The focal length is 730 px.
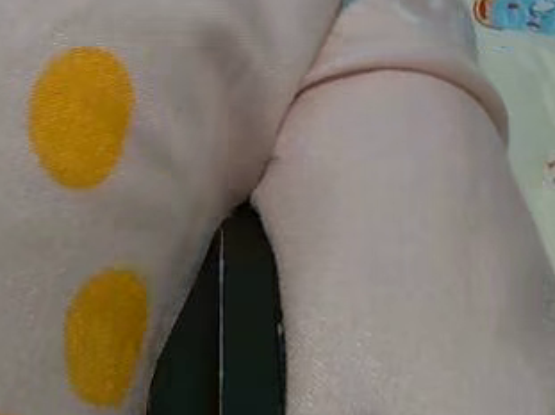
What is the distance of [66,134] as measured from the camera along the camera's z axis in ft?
0.223

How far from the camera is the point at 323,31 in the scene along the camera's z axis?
10.5 centimetres

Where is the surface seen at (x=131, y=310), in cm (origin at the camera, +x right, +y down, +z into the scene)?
(-1.5, 1.0, 7.2)

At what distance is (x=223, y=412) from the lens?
0.070 meters

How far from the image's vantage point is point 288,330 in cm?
7.6

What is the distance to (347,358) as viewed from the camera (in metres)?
0.072

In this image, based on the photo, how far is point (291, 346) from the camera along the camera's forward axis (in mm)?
74

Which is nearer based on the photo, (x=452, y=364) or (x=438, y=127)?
(x=452, y=364)

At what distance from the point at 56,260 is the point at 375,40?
0.062 metres

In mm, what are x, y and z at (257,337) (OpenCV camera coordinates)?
(-2, 13, 75)

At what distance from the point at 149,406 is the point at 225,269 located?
0.017 metres

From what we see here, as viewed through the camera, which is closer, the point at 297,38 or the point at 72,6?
the point at 72,6

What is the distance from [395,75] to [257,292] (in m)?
0.041

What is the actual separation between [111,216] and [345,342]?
0.026 meters

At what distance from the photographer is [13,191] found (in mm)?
65

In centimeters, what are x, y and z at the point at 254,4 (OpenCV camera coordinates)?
(-0.3, -2.7, 9.4)

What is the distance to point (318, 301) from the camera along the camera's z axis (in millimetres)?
76

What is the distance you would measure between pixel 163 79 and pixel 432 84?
4.4cm

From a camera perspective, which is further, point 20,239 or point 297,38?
point 297,38

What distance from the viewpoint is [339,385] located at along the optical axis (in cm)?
7.0

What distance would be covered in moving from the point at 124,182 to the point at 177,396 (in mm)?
22
